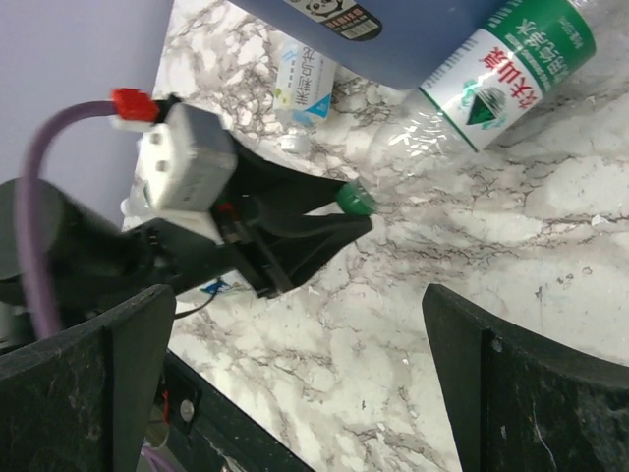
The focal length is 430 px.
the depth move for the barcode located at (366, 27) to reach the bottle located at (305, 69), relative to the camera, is farther
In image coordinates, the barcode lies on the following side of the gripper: right.
